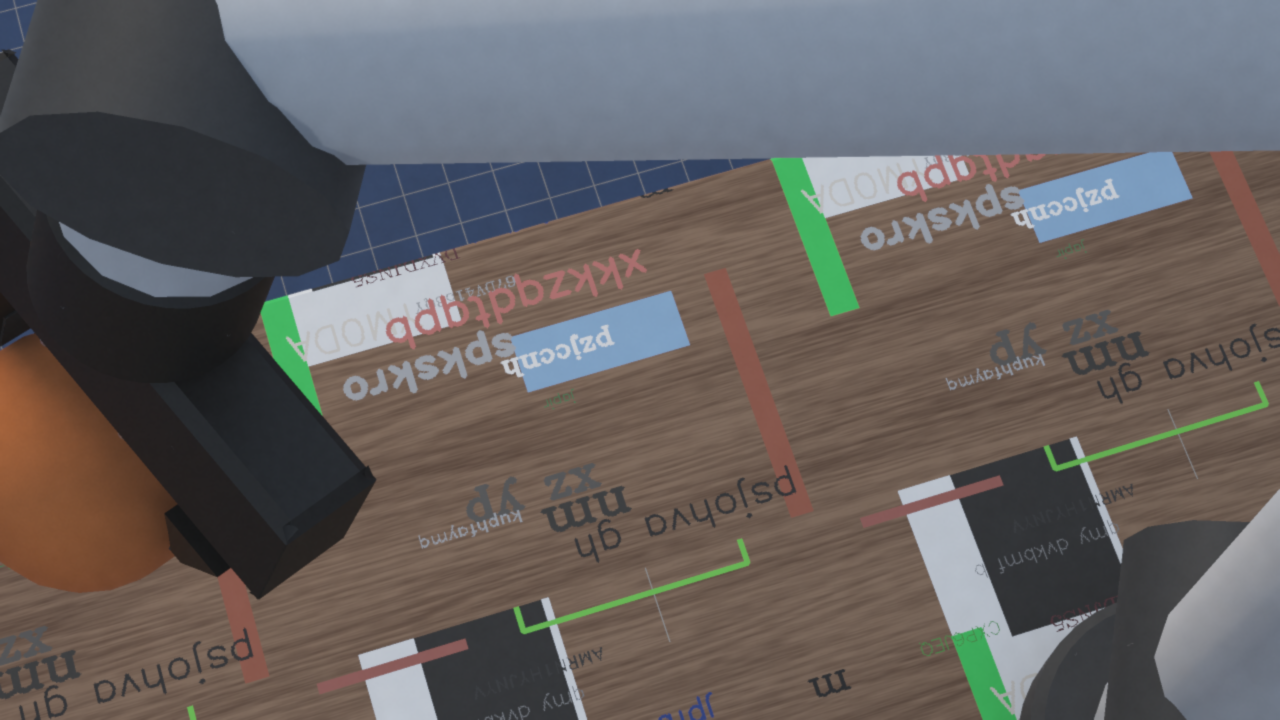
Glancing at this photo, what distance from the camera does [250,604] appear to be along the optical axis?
819 mm

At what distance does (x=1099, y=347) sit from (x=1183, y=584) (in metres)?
0.185

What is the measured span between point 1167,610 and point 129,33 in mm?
377

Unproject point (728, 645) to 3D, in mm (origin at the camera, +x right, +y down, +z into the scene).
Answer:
(31, 101, 816)

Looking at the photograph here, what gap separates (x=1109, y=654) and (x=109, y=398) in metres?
0.355

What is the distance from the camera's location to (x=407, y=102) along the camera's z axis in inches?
17.24

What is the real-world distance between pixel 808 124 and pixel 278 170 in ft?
0.391

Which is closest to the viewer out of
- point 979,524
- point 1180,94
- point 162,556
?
point 1180,94

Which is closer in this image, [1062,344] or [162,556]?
[162,556]

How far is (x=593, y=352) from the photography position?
856 millimetres

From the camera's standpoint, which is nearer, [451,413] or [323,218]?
[323,218]

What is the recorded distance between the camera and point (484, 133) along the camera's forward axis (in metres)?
0.436

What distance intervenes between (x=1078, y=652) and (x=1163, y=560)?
0.299ft

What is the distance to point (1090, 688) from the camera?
30.59 inches

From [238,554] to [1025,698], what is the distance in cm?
31.8

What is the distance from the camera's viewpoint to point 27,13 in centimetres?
174.5

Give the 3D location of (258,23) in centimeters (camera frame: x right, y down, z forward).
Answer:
(-7.5, -6.6, 45.1)

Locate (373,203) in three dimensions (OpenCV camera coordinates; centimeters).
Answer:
(-19.6, -11.5, 169.2)

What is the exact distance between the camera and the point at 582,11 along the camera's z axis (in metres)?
0.405

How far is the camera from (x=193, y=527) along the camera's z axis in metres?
0.629

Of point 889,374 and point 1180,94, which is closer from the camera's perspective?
point 1180,94

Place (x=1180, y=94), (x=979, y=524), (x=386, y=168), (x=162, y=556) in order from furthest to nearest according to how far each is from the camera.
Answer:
(x=386, y=168), (x=979, y=524), (x=162, y=556), (x=1180, y=94)

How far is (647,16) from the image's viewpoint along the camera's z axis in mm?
397
